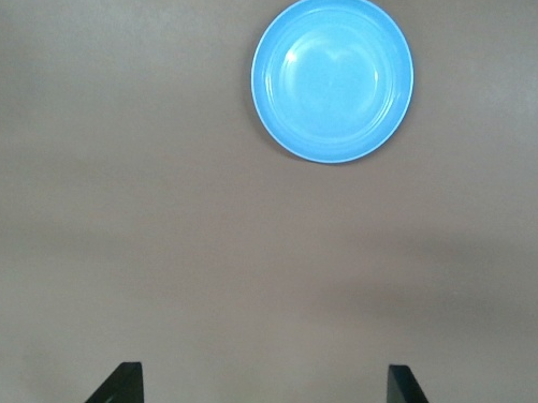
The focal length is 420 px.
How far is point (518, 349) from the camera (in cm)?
62.9
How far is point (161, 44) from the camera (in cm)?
52.3
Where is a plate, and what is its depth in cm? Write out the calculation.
Pixel: (333, 65)
Edges: (251, 77), (412, 77)
Size in pixels = 412 - 251 = 161 px
True size ≈ 19.9 cm
Distance = focal length * true size / size in pixels = 420 * 19.9 / 161 = 51.9 cm
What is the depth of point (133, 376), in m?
0.141
